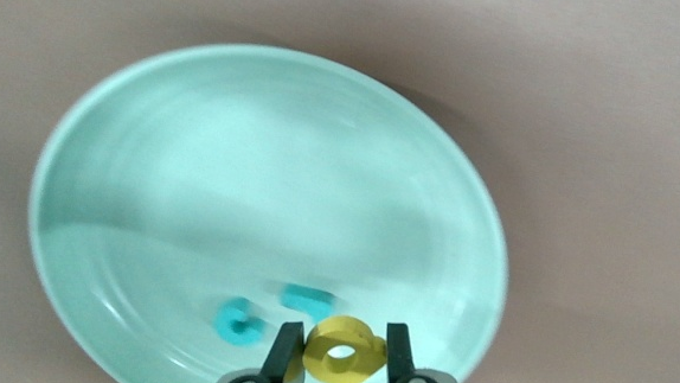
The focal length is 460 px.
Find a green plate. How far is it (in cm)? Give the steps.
Position in the image: (167, 157)
Edge pixels: (29, 235), (491, 202)
Size in the image = √((491 - 29)² + (235 - 202)²) = 463 px
True size ≈ 18.6 cm
Distance = focal length · true size / size in the image = 460 · 18.6 / 463 = 18.5 cm
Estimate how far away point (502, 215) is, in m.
0.203
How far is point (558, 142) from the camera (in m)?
0.188
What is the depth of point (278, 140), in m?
0.189
